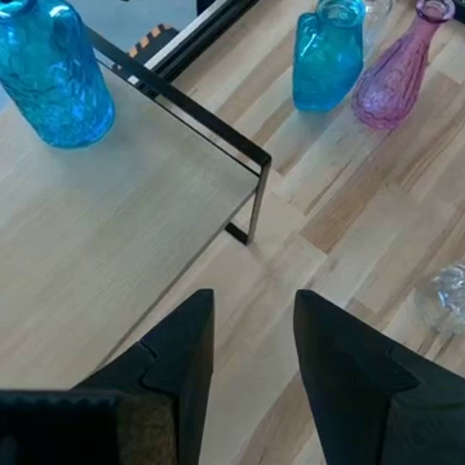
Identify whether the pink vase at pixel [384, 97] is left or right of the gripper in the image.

right

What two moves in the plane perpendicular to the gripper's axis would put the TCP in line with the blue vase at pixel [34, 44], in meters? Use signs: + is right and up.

(-0.116, 0.077)

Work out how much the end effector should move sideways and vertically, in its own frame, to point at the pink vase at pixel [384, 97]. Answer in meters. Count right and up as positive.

(0.167, 0.043)

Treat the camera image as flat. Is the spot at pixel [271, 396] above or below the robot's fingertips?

below

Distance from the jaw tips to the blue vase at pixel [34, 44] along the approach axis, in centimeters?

15.9

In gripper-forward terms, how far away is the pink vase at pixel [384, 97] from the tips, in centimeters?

38.8

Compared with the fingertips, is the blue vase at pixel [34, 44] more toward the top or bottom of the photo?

top

